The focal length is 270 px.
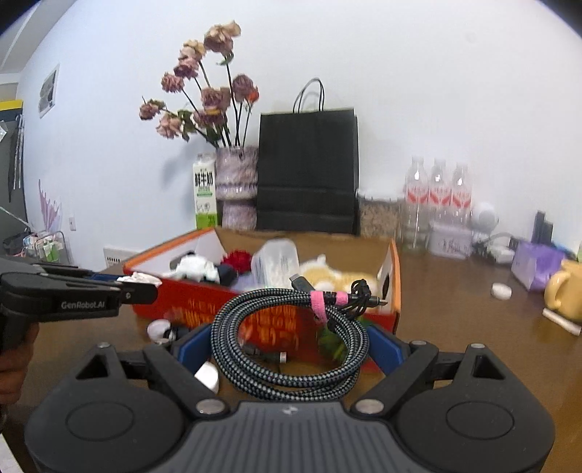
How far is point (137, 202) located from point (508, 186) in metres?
1.369

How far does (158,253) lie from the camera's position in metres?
0.371

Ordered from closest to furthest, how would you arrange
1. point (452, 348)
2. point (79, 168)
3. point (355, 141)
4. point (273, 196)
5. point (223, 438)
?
point (223, 438)
point (452, 348)
point (355, 141)
point (273, 196)
point (79, 168)

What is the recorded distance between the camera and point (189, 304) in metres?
0.276

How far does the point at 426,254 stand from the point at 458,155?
0.304m

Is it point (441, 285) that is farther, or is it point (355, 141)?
point (355, 141)

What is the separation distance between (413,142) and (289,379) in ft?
2.370

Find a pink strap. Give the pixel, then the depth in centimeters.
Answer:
(320, 300), 16.1 centimeters

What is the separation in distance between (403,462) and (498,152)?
826mm

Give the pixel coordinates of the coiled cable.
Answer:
[291, 338]

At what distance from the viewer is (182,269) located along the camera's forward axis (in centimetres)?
34.9

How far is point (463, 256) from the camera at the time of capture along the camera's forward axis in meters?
0.548

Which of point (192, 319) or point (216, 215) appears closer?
point (192, 319)

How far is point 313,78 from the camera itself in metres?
0.697

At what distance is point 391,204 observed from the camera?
615mm

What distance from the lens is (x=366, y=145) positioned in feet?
2.305

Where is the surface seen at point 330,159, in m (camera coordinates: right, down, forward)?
(0.095, -0.188, 0.636)

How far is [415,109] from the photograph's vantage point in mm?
628

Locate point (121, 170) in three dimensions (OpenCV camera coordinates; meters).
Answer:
(-0.767, -0.317, 1.039)
